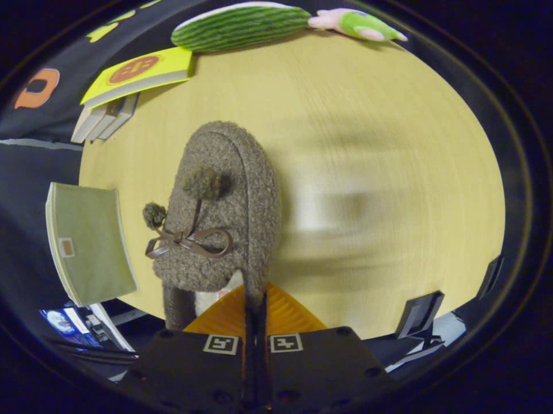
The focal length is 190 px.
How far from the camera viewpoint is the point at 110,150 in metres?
0.341

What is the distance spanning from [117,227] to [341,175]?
424mm

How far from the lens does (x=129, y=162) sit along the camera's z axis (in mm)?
301

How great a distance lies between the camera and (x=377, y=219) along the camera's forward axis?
0.579 ft

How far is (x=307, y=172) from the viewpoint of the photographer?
0.651 feet

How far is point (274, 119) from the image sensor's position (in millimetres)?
210

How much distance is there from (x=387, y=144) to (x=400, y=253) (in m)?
0.135

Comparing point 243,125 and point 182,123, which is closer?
point 243,125

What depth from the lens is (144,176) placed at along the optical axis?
0.281 m

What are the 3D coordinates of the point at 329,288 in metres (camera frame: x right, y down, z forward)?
(0.063, 0.103, 0.189)

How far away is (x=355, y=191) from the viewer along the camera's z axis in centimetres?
18.3

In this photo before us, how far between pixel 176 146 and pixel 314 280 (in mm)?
297

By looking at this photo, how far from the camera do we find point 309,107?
0.198 meters

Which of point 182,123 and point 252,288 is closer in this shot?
point 252,288

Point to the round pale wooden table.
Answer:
(368, 144)

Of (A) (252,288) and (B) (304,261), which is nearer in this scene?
(A) (252,288)

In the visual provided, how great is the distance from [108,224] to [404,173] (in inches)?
19.58

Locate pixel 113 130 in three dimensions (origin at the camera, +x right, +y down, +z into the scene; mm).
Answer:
(-439, -258, 331)
